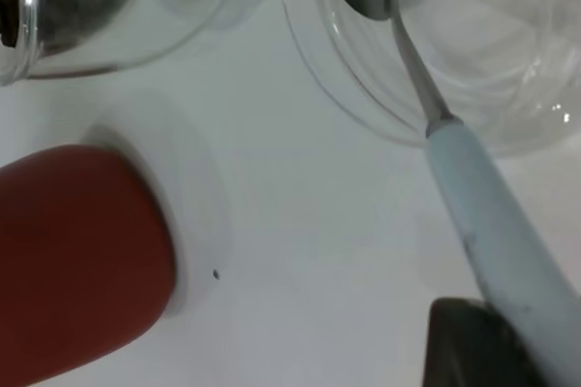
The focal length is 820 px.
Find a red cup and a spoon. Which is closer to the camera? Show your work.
Red cup: at (45, 259), depth ≈ 31.4 cm
Spoon: at (521, 279), depth ≈ 11.2 cm
Compare the depths: 11.2 < 31.4
Closer to the camera: spoon
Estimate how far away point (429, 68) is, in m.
0.208
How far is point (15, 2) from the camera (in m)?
0.229
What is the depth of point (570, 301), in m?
0.109
